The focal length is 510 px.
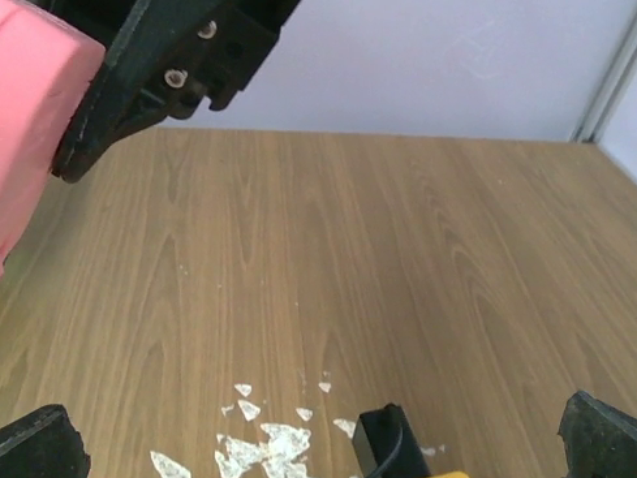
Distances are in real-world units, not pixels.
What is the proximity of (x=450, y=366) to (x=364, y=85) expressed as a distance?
423 mm

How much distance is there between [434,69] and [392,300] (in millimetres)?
379

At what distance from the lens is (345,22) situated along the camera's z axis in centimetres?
62.9

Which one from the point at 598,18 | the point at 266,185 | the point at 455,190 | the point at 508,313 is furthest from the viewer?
the point at 598,18

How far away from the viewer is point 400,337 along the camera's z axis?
0.410 m

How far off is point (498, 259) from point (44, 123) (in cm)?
48.4

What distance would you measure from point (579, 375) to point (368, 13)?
1.532 feet

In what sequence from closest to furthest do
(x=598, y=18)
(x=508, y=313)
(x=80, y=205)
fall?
(x=508, y=313), (x=80, y=205), (x=598, y=18)

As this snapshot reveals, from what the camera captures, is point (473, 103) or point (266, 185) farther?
point (473, 103)

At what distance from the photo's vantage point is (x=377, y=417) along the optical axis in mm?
272

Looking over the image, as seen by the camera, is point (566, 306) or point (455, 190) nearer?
point (566, 306)

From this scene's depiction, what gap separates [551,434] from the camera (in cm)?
35.6

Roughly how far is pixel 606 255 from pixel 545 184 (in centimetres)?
13.2

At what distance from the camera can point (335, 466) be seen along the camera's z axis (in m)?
0.321

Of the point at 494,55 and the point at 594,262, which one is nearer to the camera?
the point at 594,262

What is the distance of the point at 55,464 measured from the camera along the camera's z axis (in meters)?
0.085

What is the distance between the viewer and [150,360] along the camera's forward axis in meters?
0.367

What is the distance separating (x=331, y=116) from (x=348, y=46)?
0.097 metres

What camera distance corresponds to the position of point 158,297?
16.33 inches

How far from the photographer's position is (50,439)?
83 mm

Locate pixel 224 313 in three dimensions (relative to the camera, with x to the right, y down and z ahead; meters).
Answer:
(-0.076, 0.060, 0.410)

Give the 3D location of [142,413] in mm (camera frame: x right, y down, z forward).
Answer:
(-117, 116, 335)

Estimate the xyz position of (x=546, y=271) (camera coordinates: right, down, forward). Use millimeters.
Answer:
(223, 32, 496)
